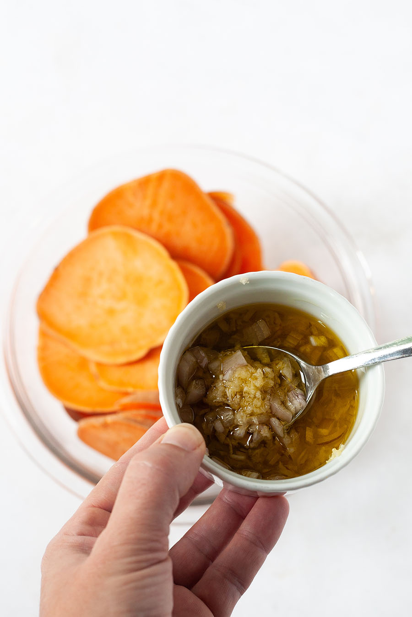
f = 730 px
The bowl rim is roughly 0.083m across.
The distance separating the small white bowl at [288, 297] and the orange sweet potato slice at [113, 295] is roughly 0.138m.
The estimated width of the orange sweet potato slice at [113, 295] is 0.072m.
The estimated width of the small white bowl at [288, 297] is 0.086m.
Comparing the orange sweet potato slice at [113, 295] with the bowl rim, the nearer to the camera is the bowl rim.
